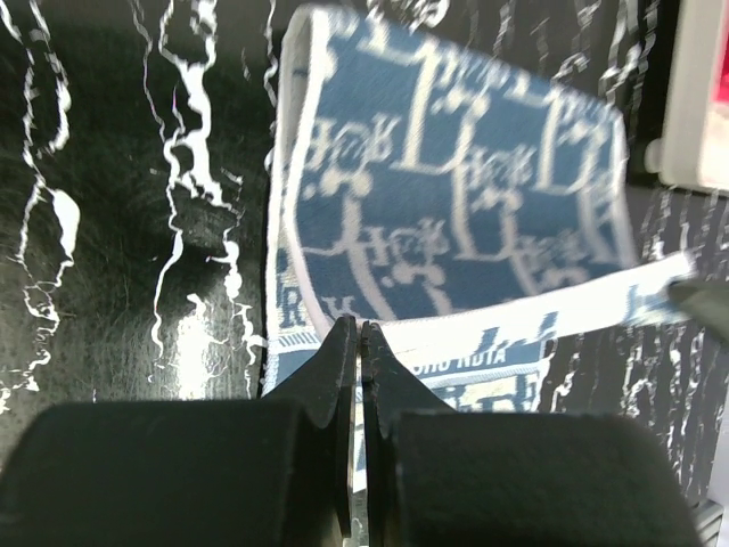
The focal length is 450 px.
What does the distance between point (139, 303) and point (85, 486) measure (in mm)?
190

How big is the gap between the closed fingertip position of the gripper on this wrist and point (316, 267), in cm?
8.9

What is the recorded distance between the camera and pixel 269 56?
0.214 metres

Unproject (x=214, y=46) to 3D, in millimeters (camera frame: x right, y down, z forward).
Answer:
(-69, -105, 200)

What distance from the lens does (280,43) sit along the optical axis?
0.216m

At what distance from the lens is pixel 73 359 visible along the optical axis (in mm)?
191

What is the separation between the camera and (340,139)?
9.04 inches

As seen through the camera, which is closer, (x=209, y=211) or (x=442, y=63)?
(x=209, y=211)

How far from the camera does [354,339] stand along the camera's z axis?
0.402ft

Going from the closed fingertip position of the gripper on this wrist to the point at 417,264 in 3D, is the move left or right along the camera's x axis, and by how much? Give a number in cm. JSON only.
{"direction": "right", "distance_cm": 3.2}

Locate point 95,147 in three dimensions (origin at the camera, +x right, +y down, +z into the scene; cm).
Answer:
(-11.3, -5.4, 18.2)

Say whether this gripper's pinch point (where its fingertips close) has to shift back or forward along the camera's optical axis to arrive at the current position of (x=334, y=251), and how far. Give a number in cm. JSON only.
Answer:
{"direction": "forward", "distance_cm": 8.9}

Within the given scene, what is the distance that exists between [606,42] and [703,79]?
0.085 metres

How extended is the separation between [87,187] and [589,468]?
8.18 inches

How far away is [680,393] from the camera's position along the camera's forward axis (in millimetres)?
531

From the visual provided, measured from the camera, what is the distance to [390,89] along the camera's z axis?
23.4 centimetres

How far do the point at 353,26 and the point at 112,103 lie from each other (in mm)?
113

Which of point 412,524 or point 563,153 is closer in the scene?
point 412,524

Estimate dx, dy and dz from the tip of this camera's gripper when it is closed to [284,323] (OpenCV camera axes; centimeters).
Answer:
(-4.2, 0.5, 8.7)

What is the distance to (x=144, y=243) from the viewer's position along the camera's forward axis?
0.198 metres

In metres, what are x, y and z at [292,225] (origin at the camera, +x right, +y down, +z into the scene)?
(-0.037, -0.027, 0.225)

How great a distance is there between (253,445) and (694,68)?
46.6cm

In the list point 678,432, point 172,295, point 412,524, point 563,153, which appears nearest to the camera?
point 412,524

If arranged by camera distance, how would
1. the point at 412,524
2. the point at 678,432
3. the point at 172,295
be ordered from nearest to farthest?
the point at 412,524 < the point at 172,295 < the point at 678,432

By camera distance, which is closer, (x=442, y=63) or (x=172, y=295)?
(x=172, y=295)

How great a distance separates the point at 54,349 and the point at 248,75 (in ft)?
0.491

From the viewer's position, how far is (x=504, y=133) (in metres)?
0.287
